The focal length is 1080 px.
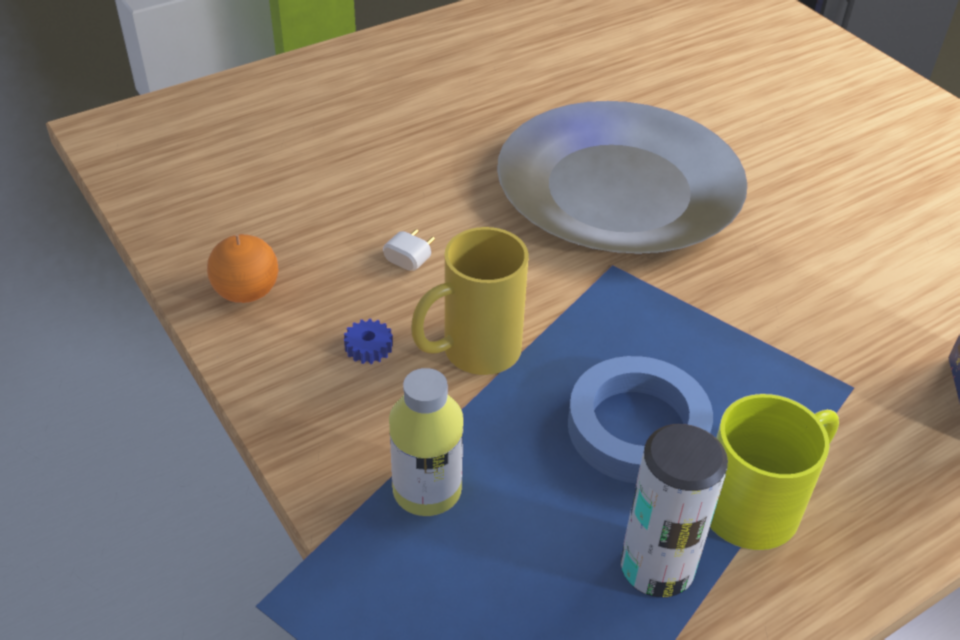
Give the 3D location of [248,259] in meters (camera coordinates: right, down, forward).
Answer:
(-0.198, -0.052, 0.922)

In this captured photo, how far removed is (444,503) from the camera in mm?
797

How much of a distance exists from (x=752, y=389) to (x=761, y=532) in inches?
6.31

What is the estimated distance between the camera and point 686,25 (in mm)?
1323

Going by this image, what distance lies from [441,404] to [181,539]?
1019 millimetres

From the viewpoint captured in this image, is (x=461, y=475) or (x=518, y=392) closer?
(x=461, y=475)

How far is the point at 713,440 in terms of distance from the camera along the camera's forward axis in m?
0.69

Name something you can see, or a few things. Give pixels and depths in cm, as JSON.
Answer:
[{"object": "can", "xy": [672, 508], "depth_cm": 68.0}]

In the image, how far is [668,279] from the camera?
3.264 ft

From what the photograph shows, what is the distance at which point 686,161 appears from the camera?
3.648 ft

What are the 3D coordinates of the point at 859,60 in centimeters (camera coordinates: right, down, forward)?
(44.9, -30.7, 127.5)

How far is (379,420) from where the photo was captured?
0.87 meters

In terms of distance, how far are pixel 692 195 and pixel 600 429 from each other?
0.34 m

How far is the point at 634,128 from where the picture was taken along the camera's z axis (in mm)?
1144

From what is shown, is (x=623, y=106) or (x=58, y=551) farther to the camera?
(x=58, y=551)

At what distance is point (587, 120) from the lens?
1146 millimetres

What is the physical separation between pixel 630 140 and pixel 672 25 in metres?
0.26

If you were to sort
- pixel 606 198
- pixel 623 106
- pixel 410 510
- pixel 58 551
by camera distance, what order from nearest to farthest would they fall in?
pixel 410 510 < pixel 606 198 < pixel 623 106 < pixel 58 551
